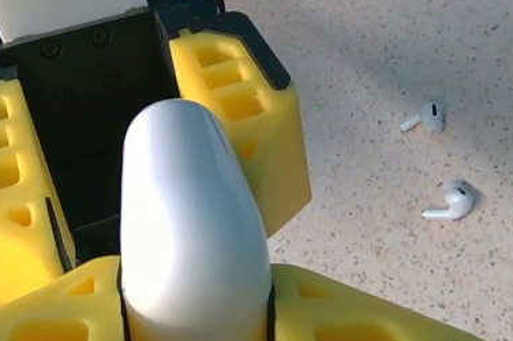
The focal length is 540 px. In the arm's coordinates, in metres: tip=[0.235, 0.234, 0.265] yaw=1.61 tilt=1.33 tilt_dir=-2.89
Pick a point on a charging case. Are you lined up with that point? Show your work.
Charging case: pixel (188, 225)
Where the gripper would land if lowered vertically: below the image
Gap right in the image ≈ 0.017 m
Gap up in the image ≈ -0.004 m
Image right, in the arm's axes = (cos(yaw), sin(yaw)) = (cos(1.61), sin(1.61)) = (-0.039, 0.999)
Image up, in the arm's axes = (-sin(yaw), cos(yaw)) = (-0.999, -0.039)
Move = gap right × image right + gap up × image up = 0.017 × (-0.039, 0.999) + (-0.004) × (-0.999, -0.039) = (0.003, 0.017) m
Goal = tip + move = (0.235, 0.234) + (0.003, 0.017) = (0.238, 0.251) m
Distance to move = √(0.003² + 0.017²) = 0.017 m
Lined up (within 0.02 m)? 0.017 < 0.02, so yes
